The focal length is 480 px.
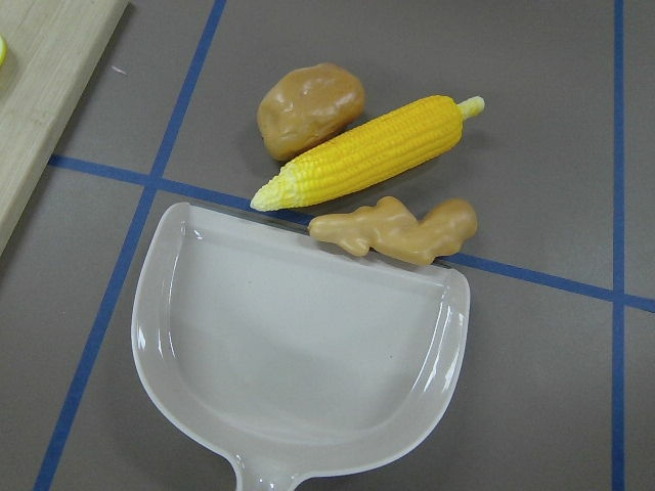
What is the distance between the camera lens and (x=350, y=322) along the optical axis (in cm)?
36.2

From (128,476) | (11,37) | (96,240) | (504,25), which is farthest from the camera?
(504,25)

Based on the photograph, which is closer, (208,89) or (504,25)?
(208,89)

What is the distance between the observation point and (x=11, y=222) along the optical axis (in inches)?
13.83

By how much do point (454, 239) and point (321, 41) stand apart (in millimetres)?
224

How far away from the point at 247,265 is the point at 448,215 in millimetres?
160

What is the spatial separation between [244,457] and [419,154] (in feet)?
0.830

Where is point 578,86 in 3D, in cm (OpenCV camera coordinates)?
(24.2, -15.7, 45.9)

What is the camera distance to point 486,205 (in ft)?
1.338

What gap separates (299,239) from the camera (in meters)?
0.375

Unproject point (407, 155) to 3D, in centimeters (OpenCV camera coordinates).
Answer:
(6.3, -7.2, 37.3)

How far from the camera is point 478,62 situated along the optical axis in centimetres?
45.4

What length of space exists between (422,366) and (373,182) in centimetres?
14.6

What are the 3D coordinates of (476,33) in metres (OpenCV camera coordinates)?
(0.145, -0.210, 0.464)

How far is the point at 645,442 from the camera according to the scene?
361 mm

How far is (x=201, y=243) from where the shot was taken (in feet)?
1.202

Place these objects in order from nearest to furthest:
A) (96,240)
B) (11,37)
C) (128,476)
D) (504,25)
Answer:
(128,476) → (96,240) → (11,37) → (504,25)

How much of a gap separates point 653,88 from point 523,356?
31.2 cm

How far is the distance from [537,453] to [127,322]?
0.315 metres

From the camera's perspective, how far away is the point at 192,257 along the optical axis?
14.30 inches

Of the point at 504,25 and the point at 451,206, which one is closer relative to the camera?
the point at 451,206

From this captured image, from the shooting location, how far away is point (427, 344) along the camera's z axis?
36.3 centimetres

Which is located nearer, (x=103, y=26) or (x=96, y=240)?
(x=96, y=240)
